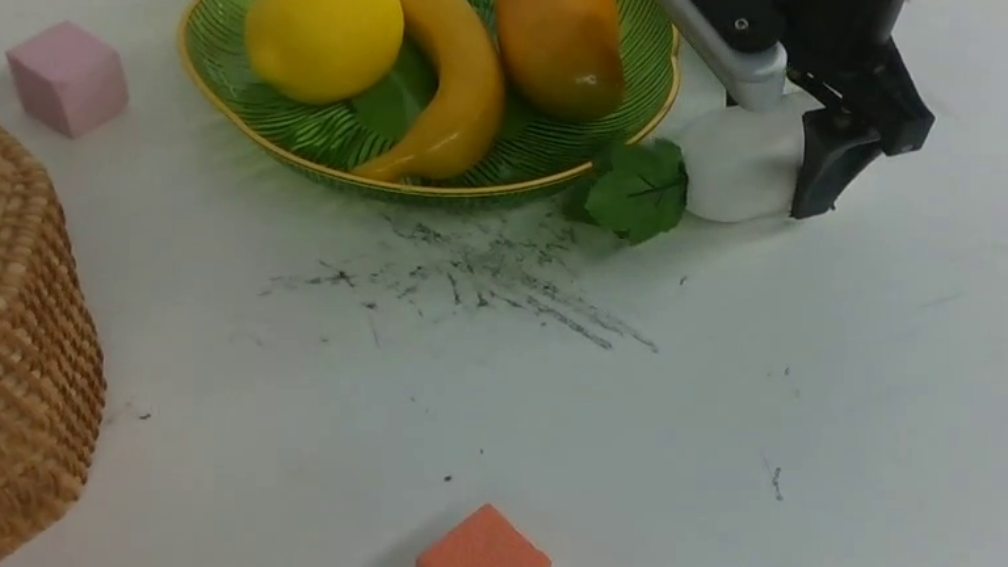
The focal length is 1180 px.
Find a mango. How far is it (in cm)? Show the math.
Pixel: (558, 12)
Endpoints: (498, 38), (618, 26)
Size in the image = sqrt((618 - 498)**2 + (38 - 26)**2) = 121 px
True size ~ 5.9 cm
Distance = focal length * true size / size in the image = 1180 * 5.9 / 121 = 57.5 cm
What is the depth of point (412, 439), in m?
0.479
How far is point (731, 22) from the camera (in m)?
0.473
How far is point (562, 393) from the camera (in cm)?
50.2
